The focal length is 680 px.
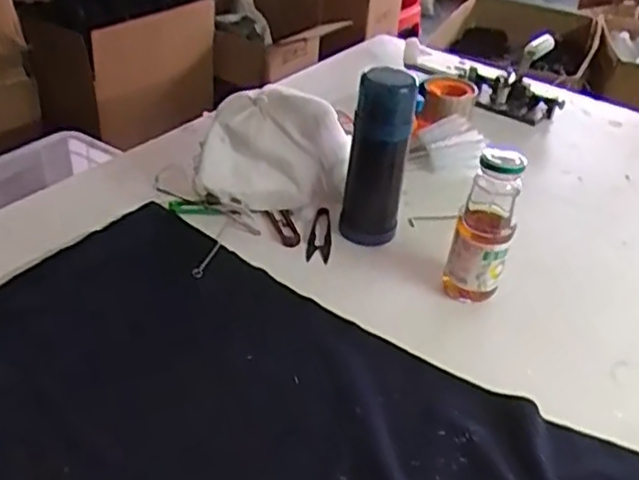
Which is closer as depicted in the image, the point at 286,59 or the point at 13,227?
the point at 13,227

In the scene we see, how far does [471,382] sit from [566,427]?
90 mm

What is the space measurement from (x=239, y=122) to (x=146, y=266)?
190 mm

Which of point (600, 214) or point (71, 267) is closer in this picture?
point (71, 267)

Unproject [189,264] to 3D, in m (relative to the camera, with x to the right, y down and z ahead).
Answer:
(-0.141, 0.026, 0.736)

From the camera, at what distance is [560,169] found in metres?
0.960

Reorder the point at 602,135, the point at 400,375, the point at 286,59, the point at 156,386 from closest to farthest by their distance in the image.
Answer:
the point at 156,386 < the point at 400,375 < the point at 602,135 < the point at 286,59

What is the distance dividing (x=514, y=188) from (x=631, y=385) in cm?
21.8

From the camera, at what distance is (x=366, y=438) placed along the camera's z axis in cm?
57.3

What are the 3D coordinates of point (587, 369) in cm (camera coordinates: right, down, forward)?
(25.7, 12.4, 65.5)

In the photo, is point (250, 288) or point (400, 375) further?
point (250, 288)

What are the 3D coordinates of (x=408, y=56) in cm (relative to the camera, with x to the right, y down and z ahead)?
(15.5, -32.0, 119.1)

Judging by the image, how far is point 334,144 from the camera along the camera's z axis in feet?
2.615

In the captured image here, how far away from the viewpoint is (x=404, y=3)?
255.1 centimetres

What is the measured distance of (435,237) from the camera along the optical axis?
31.64 inches

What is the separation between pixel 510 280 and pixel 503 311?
5.0cm

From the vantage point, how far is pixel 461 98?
3.237 ft

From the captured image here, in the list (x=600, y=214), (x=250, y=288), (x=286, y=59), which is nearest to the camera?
(x=250, y=288)

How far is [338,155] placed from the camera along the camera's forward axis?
816mm

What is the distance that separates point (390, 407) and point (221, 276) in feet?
0.771

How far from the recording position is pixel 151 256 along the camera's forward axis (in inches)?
29.36

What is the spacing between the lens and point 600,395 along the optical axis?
24.97 inches

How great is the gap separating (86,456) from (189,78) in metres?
1.790
